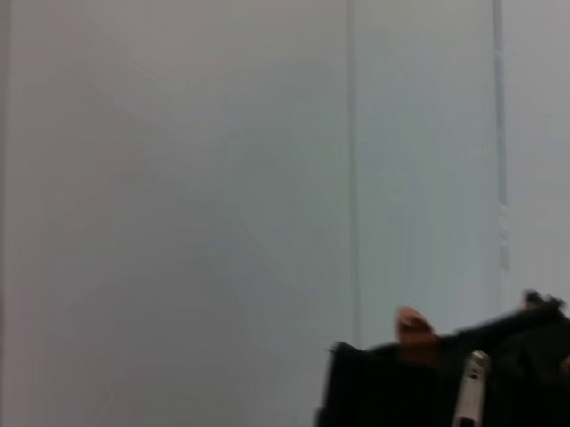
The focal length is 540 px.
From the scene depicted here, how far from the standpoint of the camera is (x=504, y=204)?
0.83m

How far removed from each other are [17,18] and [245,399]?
43.8cm

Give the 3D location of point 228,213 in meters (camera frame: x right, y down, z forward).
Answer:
(-0.054, -0.003, 0.581)

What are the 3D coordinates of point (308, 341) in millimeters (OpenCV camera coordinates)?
(36, 153, 660)

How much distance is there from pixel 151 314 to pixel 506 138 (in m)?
0.59

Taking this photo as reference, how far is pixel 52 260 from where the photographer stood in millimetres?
485

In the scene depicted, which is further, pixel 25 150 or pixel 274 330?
pixel 274 330

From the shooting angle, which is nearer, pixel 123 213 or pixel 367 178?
pixel 123 213

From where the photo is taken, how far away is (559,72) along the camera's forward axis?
0.77 meters

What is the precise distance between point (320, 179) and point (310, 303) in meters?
0.15

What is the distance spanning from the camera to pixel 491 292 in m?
0.86

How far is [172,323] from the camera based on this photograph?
548 millimetres

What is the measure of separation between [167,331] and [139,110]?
0.22m

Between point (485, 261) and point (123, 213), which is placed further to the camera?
point (485, 261)

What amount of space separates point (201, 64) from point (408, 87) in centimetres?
31.8

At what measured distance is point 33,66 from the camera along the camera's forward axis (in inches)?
18.49

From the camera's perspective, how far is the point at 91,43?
1.625 ft

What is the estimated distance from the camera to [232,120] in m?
0.58

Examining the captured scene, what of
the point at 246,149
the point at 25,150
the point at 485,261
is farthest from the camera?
the point at 485,261

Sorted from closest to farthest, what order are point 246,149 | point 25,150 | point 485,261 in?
point 25,150 < point 246,149 < point 485,261

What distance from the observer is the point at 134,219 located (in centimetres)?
52.3

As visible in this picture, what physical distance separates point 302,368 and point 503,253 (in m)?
0.39

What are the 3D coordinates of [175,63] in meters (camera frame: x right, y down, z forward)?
(-0.102, -0.152, 0.542)
